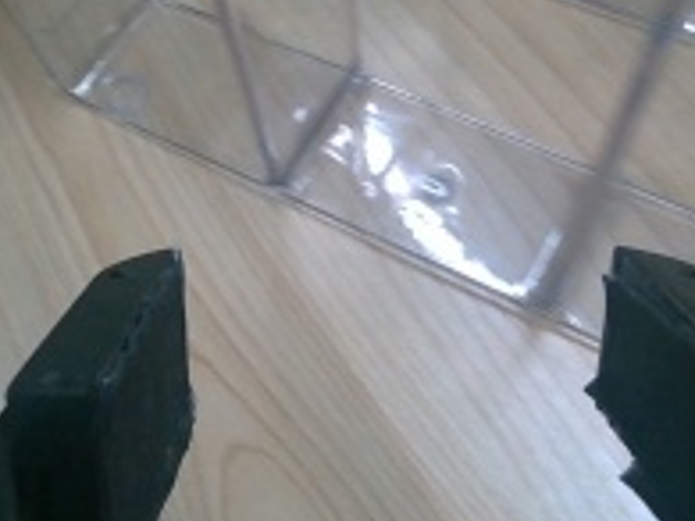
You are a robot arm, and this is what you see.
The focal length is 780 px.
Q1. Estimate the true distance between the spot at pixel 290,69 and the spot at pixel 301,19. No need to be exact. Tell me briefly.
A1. Somewhere around 2 cm.

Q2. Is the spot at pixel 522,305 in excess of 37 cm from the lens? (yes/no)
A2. No.

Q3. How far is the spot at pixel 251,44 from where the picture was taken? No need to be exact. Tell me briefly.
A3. About 24 cm from the camera.

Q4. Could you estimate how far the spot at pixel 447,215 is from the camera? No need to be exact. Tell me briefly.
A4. 21 cm.

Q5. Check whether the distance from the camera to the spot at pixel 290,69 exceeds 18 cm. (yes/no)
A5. Yes.

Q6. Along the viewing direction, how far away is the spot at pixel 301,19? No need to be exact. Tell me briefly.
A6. Its depth is about 25 cm.

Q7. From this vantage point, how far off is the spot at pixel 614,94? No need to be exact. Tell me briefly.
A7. Roughly 23 cm from the viewpoint.

